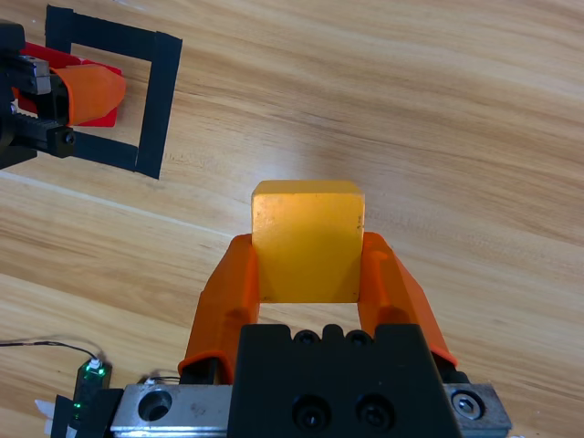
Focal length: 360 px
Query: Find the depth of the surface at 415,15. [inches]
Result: The surface at 415,15 sits about 9.1 inches away.
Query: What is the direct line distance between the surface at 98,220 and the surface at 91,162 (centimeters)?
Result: Roughly 4.6 centimeters in a straight line.
